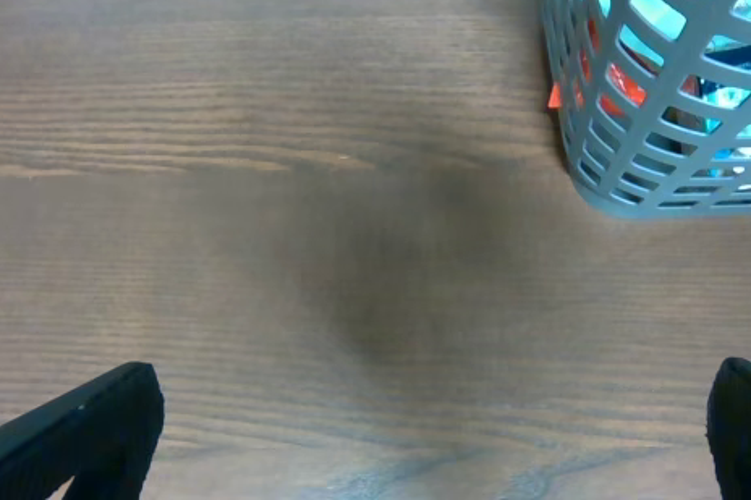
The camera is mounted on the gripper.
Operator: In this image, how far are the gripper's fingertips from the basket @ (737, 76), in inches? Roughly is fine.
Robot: I estimate 6 inches.
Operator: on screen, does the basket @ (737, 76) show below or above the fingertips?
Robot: In the frame, the basket @ (737, 76) is above the fingertips.
